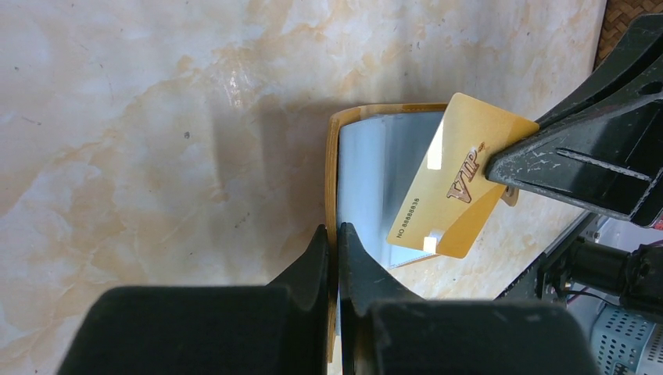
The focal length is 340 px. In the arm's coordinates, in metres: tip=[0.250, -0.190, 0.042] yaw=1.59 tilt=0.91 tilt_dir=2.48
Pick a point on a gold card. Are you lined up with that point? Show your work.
Gold card: pixel (452, 197)
Spot straight below the gripper: (299, 215)
Gap right in the picture ≈ 0.068 m
Gap up in the picture ≈ 0.008 m
Picture right, in the arm's axes = (cos(yaw), sin(yaw)) = (cos(1.59), sin(1.59)) = (-0.019, 1.000)
Picture up, in the arm's axes = (-sin(yaw), cos(yaw)) = (-1.000, -0.019)
Move = gap right × picture right + gap up × picture up = 0.068 × (-0.019, 1.000) + 0.008 × (-1.000, -0.019) = (-0.009, 0.068) m
Target = tip + move = (0.250, -0.190) + (-0.009, 0.068) = (0.241, -0.122) m
Length of the move = √((-0.009)² + 0.068²) = 0.069 m
Lined up (within 0.02 m)? 0.069 ≥ 0.02, so no
